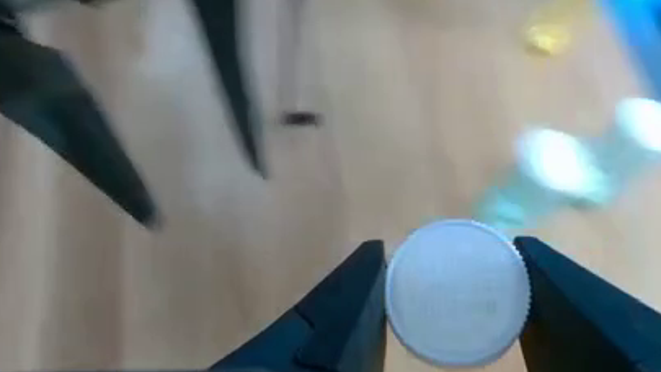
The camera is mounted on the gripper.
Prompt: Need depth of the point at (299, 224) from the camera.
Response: Estimated at 389 mm.

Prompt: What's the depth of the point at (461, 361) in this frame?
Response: Looks like 86 mm.

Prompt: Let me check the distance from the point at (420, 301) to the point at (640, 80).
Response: Around 280 mm.

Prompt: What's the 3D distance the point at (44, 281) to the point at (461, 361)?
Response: Approximately 334 mm.

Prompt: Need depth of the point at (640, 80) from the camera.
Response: Looks like 296 mm.

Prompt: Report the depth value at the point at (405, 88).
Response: The camera is 270 mm from the point at (405, 88).

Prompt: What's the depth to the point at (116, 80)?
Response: Its depth is about 425 mm.

